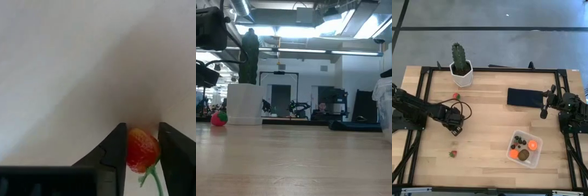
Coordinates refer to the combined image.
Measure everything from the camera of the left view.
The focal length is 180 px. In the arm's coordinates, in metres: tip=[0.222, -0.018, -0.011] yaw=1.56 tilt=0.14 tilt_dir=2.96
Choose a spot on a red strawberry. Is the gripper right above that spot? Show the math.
Red strawberry: pixel (141, 151)
Where the gripper would land: (137, 130)
Offset right in the picture: about 0.000 m
Offset up in the picture: about -0.002 m
Picture right, in the arm's axes = (cos(yaw), sin(yaw)) = (cos(1.56), sin(1.56)) = (0.011, 1.000)
Picture up, in the arm's axes = (-sin(yaw), cos(yaw)) = (-1.000, 0.011)
Move = offset right * picture right + offset up * picture up = 0.000 * (0.011, 1.000) + (-0.002) * (-1.000, 0.011) = (0.002, 0.000) m
Goal = tip + move = (0.222, -0.018) + (0.002, 0.000) = (0.224, -0.018) m
Length of the move = sqrt(0.002^2 + 0.000^2) = 0.002 m
Lined up (within 0.02 m)? 0.002 < 0.02, so yes
